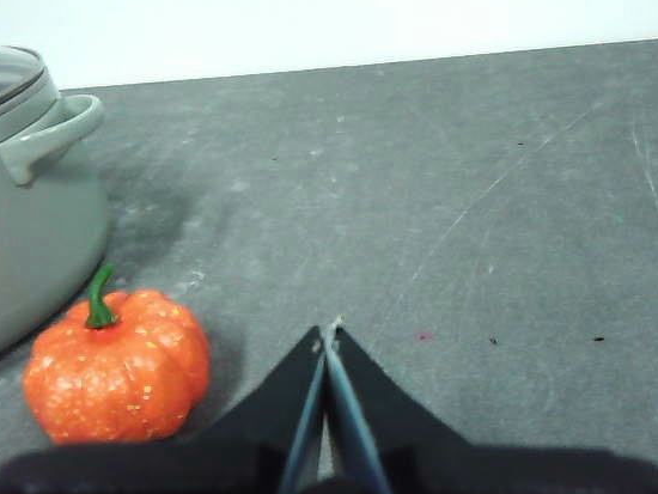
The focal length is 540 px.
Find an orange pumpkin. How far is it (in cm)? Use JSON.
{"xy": [119, 371], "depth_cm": 23.5}
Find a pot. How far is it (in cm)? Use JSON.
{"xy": [23, 224], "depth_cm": 29.7}
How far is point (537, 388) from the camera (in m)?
0.261
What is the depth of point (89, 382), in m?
0.231
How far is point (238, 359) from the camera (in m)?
0.300
